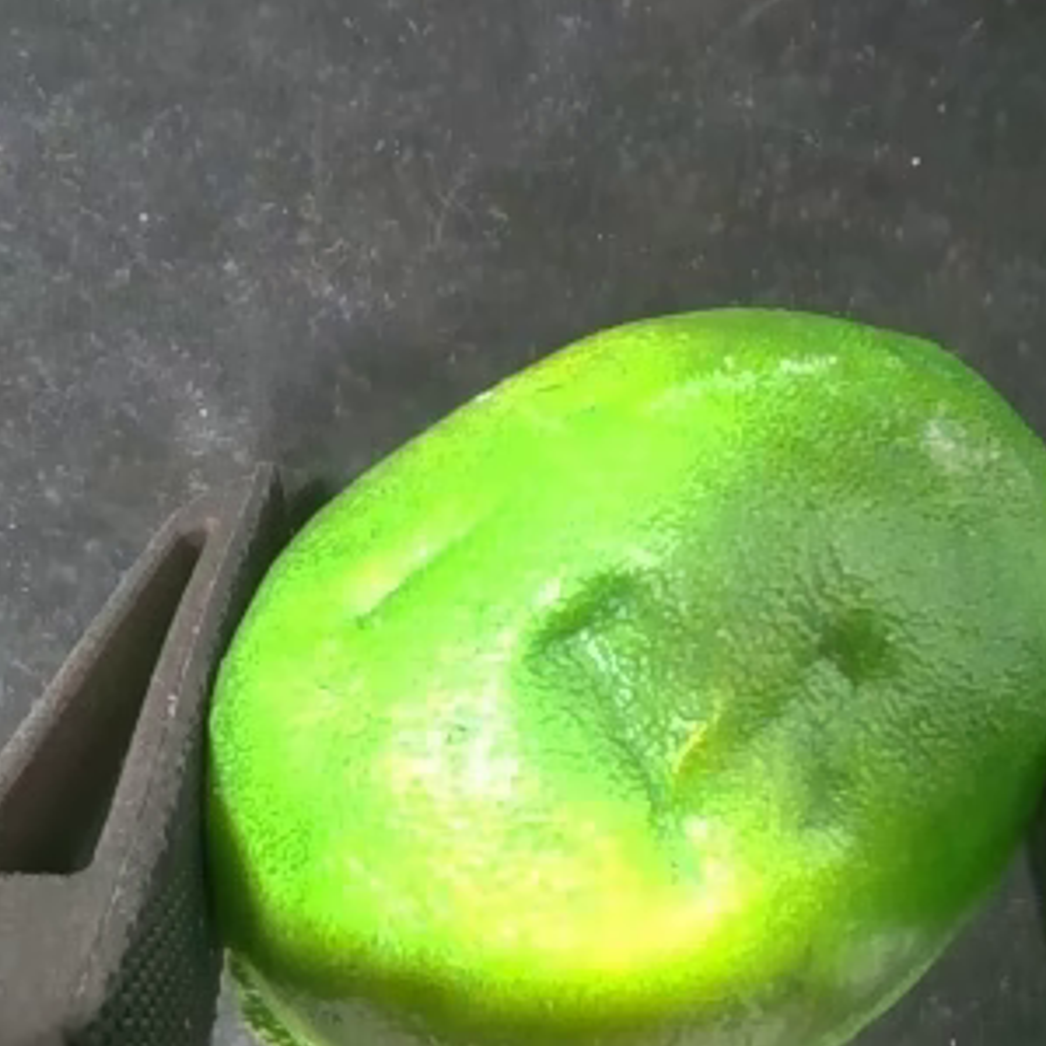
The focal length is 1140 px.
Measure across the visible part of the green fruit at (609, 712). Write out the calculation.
Actual size ≈ 6.5 cm
Edges: (245, 621), (1025, 816)
Apparent size = √((1025 - 245)² + (816 - 621)²) = 804 px
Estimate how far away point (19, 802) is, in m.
0.085
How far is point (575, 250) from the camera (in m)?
0.116
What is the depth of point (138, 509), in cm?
12.5
